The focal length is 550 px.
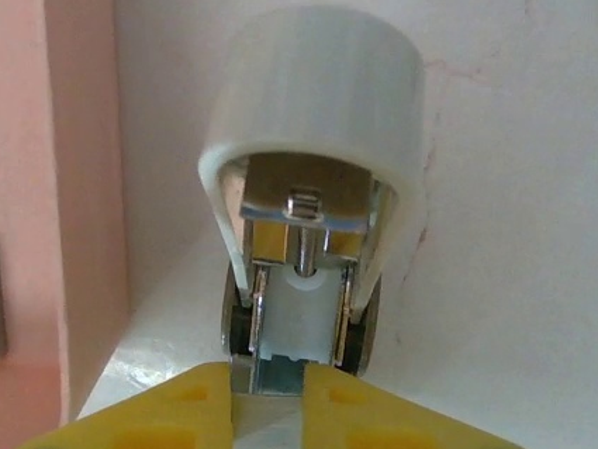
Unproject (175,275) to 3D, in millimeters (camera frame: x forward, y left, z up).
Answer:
(122, 28, -11)

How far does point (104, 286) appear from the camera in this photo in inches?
3.95

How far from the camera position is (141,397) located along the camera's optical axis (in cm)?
7.8

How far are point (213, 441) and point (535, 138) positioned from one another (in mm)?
86

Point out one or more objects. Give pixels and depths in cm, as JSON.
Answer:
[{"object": "stapler", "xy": [314, 97], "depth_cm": 6.0}]

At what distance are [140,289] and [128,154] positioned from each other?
0.03 m

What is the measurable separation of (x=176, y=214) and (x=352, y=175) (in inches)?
2.46

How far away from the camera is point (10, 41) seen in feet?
0.38

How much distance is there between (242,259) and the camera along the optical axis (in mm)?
86

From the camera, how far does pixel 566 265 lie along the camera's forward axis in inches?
4.63

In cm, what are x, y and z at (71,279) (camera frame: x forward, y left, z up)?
(8.1, 3.4, -0.8)

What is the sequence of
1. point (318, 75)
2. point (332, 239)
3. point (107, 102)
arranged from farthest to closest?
point (107, 102) → point (332, 239) → point (318, 75)

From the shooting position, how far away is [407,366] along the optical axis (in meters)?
0.12

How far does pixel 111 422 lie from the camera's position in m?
0.07

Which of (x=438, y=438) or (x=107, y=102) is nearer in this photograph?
(x=438, y=438)

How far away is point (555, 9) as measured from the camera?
110 millimetres

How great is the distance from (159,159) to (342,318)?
53 millimetres

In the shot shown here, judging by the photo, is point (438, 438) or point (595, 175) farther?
point (595, 175)
